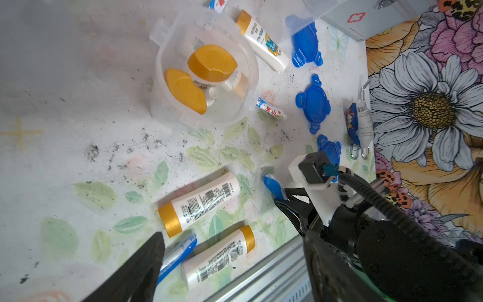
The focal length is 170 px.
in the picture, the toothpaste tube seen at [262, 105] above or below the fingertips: above
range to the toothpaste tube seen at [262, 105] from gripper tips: 9.4 inches
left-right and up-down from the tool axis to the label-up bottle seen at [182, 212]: left 2.8 inches, down 3.3 inches
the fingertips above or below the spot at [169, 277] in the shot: above
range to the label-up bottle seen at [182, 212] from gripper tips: 5.8 inches
